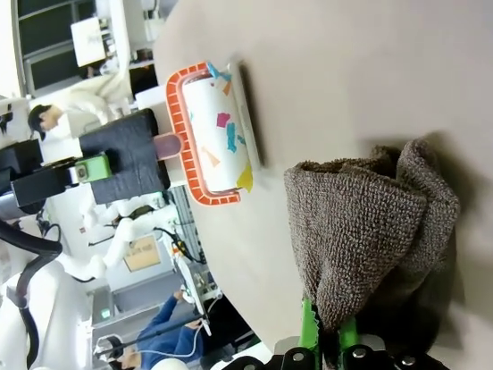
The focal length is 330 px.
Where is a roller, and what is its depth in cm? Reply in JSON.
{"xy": [208, 112], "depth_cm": 25.6}
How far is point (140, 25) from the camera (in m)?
1.238
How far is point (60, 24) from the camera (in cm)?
388.9
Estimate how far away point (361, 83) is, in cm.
15.9
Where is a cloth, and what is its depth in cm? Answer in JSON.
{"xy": [372, 219], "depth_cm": 10.9}
